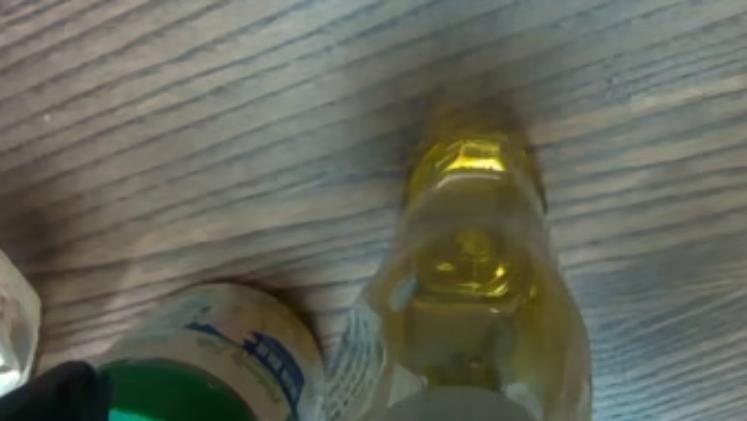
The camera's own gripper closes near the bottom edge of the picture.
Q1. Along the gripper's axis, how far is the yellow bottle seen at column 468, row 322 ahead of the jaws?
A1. 1.6 centimetres

